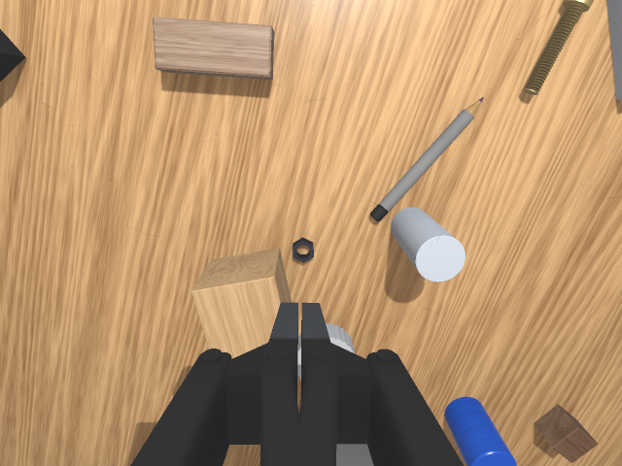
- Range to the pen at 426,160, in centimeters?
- 21.8 cm
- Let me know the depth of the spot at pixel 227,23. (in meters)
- 0.186 m
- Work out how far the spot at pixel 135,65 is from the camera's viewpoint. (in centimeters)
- 20.7 cm
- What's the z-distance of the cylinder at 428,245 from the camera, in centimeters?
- 18.2 cm
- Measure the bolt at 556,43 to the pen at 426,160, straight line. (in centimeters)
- 8.7 cm
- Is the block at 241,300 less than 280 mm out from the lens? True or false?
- true
